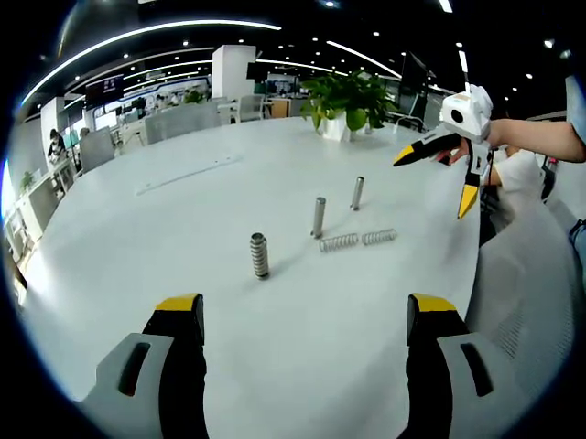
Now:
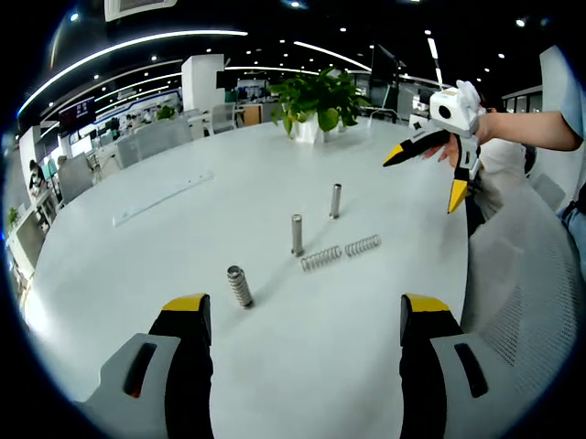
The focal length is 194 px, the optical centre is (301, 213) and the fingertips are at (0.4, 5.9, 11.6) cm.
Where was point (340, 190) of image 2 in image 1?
[362, 183]
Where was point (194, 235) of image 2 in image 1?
[217, 209]
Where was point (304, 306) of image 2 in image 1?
[317, 284]
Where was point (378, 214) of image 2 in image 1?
[396, 212]
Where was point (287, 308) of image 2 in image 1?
[300, 284]
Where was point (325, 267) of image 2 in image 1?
[341, 252]
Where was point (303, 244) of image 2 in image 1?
[323, 228]
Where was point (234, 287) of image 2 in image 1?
[255, 254]
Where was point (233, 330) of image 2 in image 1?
[245, 298]
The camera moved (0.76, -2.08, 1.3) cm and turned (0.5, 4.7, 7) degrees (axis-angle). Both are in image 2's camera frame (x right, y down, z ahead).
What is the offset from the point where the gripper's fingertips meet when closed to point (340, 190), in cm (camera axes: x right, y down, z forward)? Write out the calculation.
Same point in image 1: (362, 183)
Lens distortion: too large to triangulate
Estimated depth ≈ 28.8 cm
Right of the camera = (x - centre x) * depth / focal length = (340 - 301) * 28.8 / 194 = 5.8 cm
Down from the camera = (y - centre y) * depth / focal length = (190 - 213) * 28.8 / 194 = -3.4 cm
From the fingertips = (right, down, depth) - fingertips = (5.8, -3.4, 28.8) - (0.4, 5.9, 11.6) = (5.4, -9.3, 17.2) cm
Is that point where the fingertips would close? no
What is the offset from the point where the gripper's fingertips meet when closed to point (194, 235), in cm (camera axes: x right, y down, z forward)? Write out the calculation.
Same point in image 1: (217, 209)
Lens distortion: too large to triangulate
Estimated depth ≈ 27.8 cm
Right of the camera ≈ -17.2 cm
Down from the camera ≈ 3.5 cm
From the fingertips = (right, down, depth) - fingertips = (-17.2, 3.5, 27.8) - (0.4, 5.9, 11.6) = (-17.6, -2.4, 16.2) cm
Is that point where the fingertips would close? no
